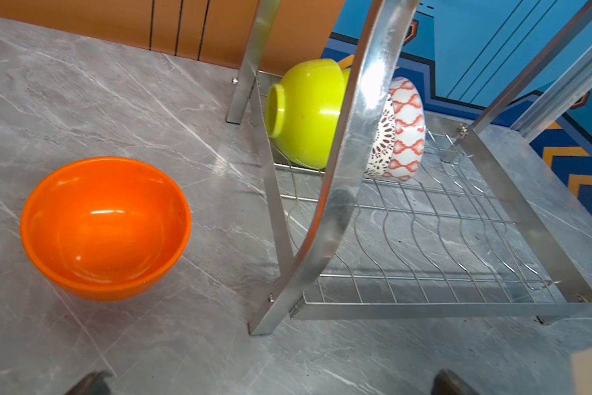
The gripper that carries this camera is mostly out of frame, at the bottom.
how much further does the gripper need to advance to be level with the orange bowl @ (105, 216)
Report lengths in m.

It's 0.177 m.

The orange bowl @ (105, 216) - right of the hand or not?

no

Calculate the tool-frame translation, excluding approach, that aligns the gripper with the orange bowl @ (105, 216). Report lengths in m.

Move the gripper 0.137 m to the left and 0.047 m down.

